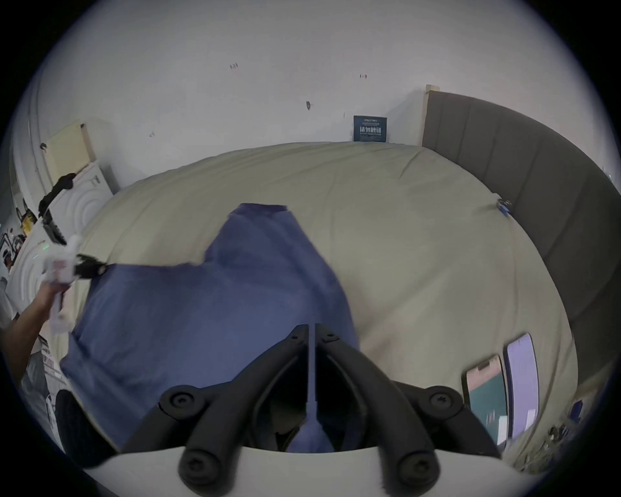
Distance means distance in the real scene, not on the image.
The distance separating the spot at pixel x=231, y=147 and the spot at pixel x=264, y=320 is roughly thirty-nine inches.
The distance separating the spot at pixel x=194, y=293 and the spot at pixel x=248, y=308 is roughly four inches.
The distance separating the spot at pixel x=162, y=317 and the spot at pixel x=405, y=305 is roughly fourteen inches.
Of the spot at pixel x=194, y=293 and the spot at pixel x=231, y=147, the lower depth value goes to the spot at pixel x=194, y=293.
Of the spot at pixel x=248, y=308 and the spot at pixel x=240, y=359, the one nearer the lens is the spot at pixel x=240, y=359.
